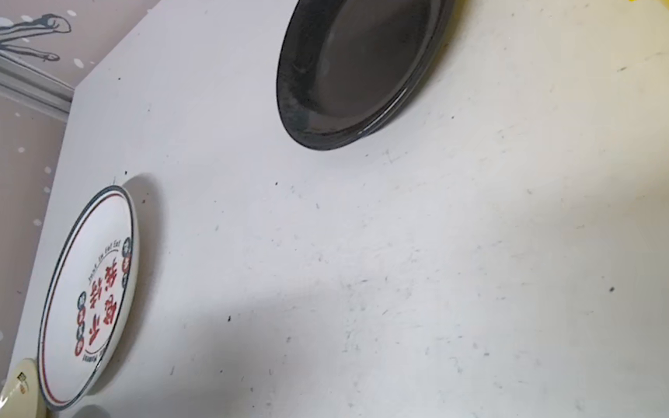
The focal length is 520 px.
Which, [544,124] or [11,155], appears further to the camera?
[11,155]

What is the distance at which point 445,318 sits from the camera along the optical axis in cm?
23.2

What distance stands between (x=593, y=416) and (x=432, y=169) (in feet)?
0.445

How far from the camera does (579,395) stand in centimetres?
17.7

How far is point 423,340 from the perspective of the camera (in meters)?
0.237

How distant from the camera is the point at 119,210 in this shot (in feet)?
1.794

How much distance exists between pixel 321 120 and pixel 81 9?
542mm

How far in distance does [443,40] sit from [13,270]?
0.754m

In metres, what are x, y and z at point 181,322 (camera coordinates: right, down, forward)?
(-0.114, 0.083, 0.418)

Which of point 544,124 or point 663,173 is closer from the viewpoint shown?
point 663,173

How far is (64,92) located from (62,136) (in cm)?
6.4

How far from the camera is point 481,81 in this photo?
259 millimetres

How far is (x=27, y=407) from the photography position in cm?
62.5

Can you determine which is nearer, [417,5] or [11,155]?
[417,5]

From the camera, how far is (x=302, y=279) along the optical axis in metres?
0.320

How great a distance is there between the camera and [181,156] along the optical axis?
50.9 cm

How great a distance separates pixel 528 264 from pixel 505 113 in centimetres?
7.2

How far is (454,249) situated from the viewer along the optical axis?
24.1 centimetres

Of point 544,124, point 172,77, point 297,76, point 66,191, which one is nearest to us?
point 544,124

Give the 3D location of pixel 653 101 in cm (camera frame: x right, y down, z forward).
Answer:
(12.3, -3.9, 19.0)

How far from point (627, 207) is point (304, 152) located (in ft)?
0.715

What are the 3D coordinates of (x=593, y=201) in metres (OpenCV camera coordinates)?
(0.103, -0.003, 0.196)

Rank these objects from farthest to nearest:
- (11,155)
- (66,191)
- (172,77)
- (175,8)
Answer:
(11,155), (66,191), (175,8), (172,77)
